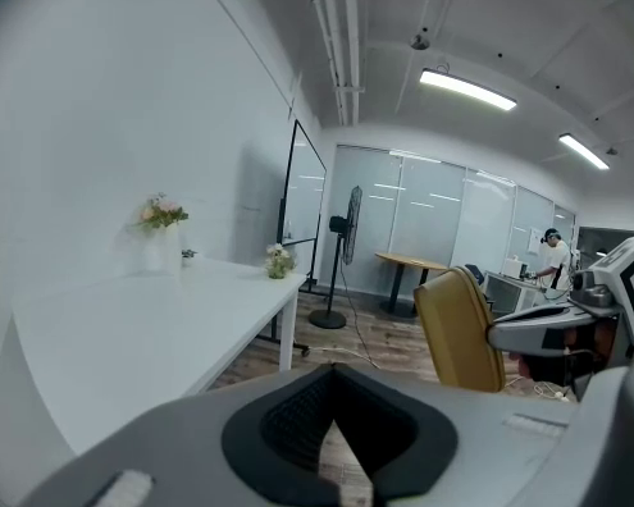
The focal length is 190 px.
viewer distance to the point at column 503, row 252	268.0 cm
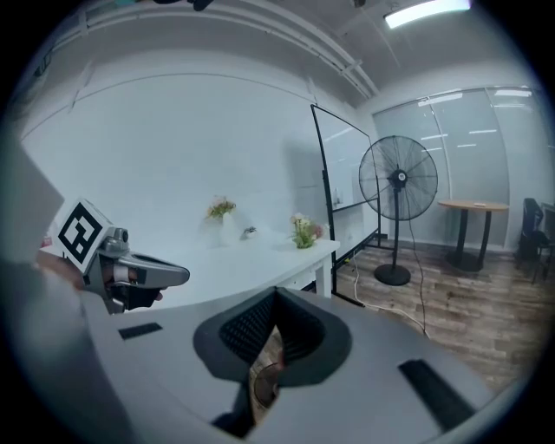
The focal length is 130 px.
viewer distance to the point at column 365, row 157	102.7 cm
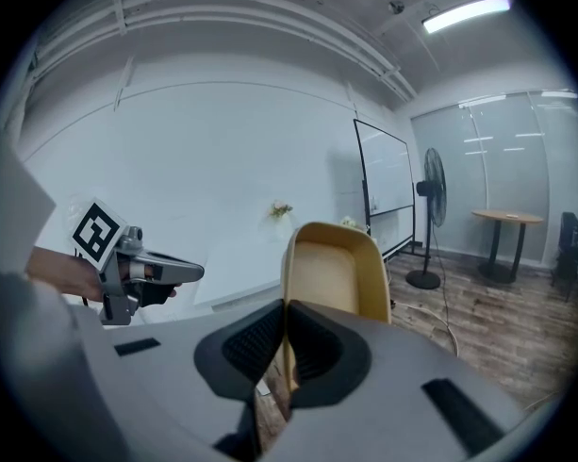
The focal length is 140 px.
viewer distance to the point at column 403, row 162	146.9 cm
